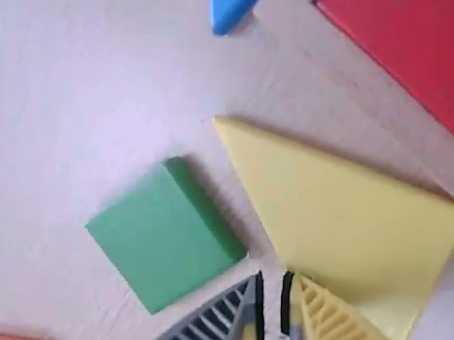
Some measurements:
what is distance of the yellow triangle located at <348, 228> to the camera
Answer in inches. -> Looks like 4.8 in.
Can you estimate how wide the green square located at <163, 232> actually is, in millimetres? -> About 36 mm, judging by the image.
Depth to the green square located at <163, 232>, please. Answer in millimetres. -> The green square located at <163, 232> sits about 129 mm away.
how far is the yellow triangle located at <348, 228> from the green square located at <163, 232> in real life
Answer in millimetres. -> Roughly 52 mm in a straight line.
